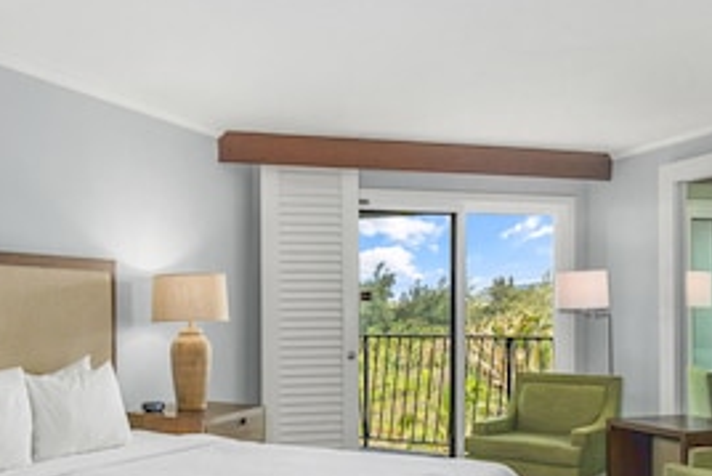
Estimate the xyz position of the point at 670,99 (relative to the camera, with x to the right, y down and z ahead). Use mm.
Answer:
(1763, -760, 5111)

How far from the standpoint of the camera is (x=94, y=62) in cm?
395

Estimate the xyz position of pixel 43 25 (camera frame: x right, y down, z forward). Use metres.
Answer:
(-1.36, -0.92, 3.45)

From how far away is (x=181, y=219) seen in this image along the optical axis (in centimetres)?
496

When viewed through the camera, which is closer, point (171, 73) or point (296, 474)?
point (296, 474)

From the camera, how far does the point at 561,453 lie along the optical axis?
501 cm

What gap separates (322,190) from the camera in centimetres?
566

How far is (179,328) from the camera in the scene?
4.88 meters

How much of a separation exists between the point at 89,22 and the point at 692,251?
444 centimetres

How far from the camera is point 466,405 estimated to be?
6236 mm

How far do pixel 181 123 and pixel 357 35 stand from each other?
5.51 ft

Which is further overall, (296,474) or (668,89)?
(668,89)

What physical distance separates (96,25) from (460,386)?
387cm

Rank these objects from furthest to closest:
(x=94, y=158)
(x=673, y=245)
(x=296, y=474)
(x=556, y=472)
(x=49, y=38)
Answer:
(x=673, y=245) → (x=556, y=472) → (x=94, y=158) → (x=49, y=38) → (x=296, y=474)

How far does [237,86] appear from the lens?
14.6ft

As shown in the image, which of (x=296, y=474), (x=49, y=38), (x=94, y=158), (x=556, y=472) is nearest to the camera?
(x=296, y=474)

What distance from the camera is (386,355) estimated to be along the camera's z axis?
261 inches

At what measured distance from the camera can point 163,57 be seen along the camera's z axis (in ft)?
12.9

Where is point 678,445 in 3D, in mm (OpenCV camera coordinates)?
(1834, 1220, 4873)

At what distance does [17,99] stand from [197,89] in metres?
1.02

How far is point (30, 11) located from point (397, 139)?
304cm

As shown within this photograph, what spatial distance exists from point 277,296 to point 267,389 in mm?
634

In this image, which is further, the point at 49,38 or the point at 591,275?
the point at 591,275
